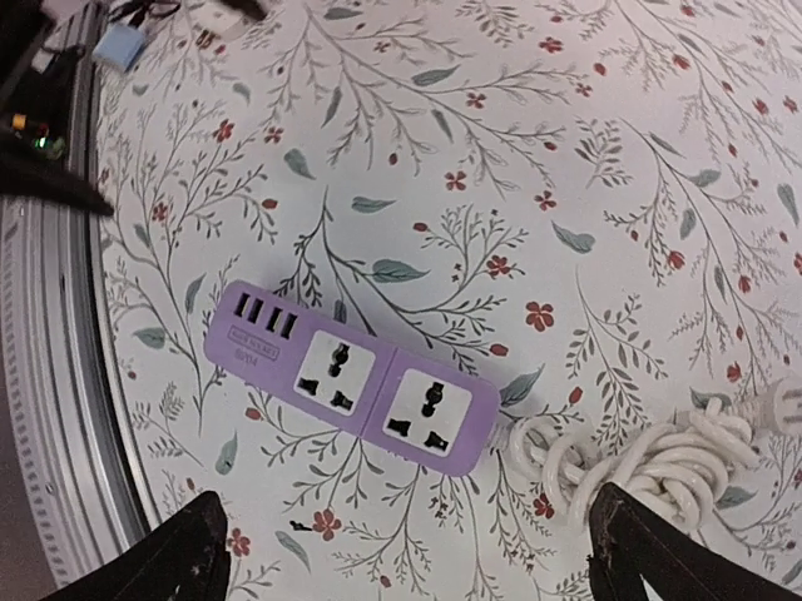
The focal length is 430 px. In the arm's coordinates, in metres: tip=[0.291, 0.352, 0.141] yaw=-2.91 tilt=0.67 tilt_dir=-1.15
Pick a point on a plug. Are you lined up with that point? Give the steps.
Plug: at (767, 412)
Where the gripper would land if lowered vertically: (438, 457)
Offset right in the picture ≈ 0.205 m
Offset up in the picture ≈ -0.001 m
Picture right, in the arm's axes = (cos(yaw), sin(yaw)) = (cos(-2.91), sin(-2.91)) = (-0.973, -0.230)
Picture up, in the arm's axes = (-sin(yaw), cos(yaw)) = (0.230, -0.973)
Move = offset right × picture right + offset up × picture up = 0.205 × (-0.973, -0.230) + (-0.001) × (0.230, -0.973) = (-0.200, -0.046) m
Goal = tip + move = (0.291, 0.352) + (-0.200, -0.046) = (0.091, 0.306) m
Distance to move = √((-0.200)² + (-0.046)²) = 0.205 m
Lined up (within 0.02 m)? 0.205 ≥ 0.02, so no
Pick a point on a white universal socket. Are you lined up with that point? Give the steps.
White universal socket: at (446, 420)
Where the gripper would land if lowered vertically: (438, 457)
Offset right in the picture ≈ 0.004 m
Offset up in the picture ≈ 0.018 m
Picture right, in the arm's axes = (cos(yaw), sin(yaw)) = (cos(-2.91), sin(-2.91)) = (-0.973, -0.230)
Picture up, in the arm's axes = (-sin(yaw), cos(yaw)) = (0.230, -0.973)
Move = offset right × picture right + offset up × picture up = 0.004 × (-0.973, -0.230) + 0.018 × (0.230, -0.973) = (0.000, -0.018) m
Goal = tip + move = (0.291, 0.352) + (0.000, -0.018) = (0.291, 0.334) m
Distance to move = √(0.000² + (-0.018)²) = 0.018 m
Lined up (within 0.02 m)? 0.018 < 0.02, so yes
